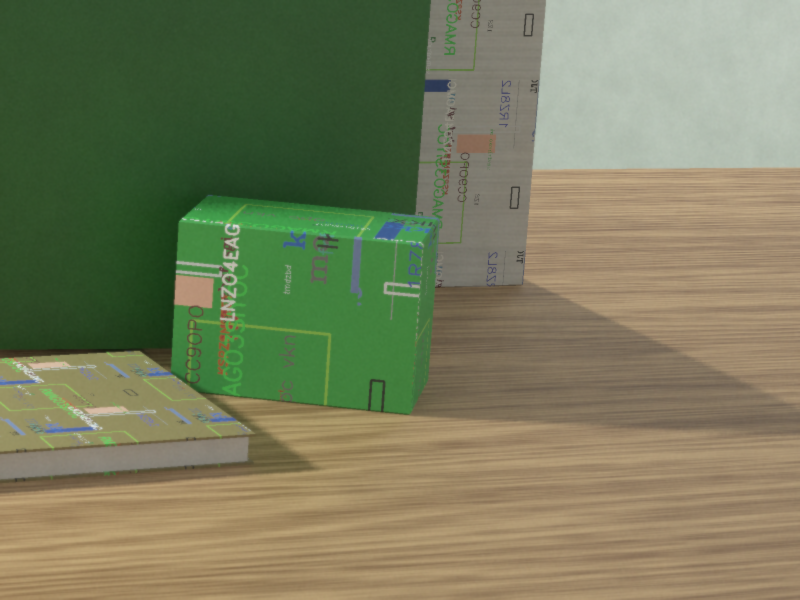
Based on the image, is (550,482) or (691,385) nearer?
(550,482)

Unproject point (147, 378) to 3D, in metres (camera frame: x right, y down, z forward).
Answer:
(-0.097, 0.030, 1.092)

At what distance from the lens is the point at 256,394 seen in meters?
1.116

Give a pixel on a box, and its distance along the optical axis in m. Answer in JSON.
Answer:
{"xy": [305, 303], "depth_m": 1.105}

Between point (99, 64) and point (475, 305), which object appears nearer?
point (99, 64)

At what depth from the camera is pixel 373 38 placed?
3.830 feet

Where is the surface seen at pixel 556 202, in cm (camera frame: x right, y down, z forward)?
(8.5, -5.3, 153.9)

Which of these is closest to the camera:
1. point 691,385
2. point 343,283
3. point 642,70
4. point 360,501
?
point 360,501

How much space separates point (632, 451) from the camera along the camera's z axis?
1083 millimetres

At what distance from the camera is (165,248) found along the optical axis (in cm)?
116.4

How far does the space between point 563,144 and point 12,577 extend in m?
3.852

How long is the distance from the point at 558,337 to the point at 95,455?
0.303 m

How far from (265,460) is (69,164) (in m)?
0.177

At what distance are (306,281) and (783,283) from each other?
35.9 cm

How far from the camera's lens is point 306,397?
1113 mm

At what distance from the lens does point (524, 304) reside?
4.277 feet

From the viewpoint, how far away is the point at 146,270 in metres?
1.164

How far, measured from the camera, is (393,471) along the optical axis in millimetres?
1036
